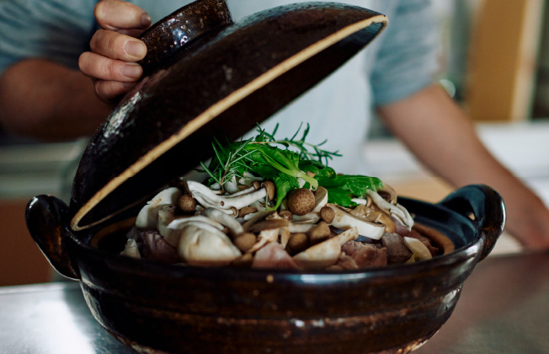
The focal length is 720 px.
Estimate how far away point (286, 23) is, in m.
0.497
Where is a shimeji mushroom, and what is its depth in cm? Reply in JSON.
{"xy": [223, 200], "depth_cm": 54.6}
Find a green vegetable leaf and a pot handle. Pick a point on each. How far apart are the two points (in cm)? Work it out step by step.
Green vegetable leaf: at (348, 187), depth ≈ 58.1 cm
Pot handle: at (51, 232), depth ≈ 53.0 cm
Gap in the image plane ≈ 22.6 cm
Depth gap = 58.1 - 53.0 = 5.1 cm
Total distance = √(gap in the image plane² + depth gap²) = √(22.6² + 5.1²) = 23.2 cm
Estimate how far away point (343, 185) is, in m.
0.582
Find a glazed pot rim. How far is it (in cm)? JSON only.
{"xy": [290, 275], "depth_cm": 43.2}
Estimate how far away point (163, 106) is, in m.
0.473
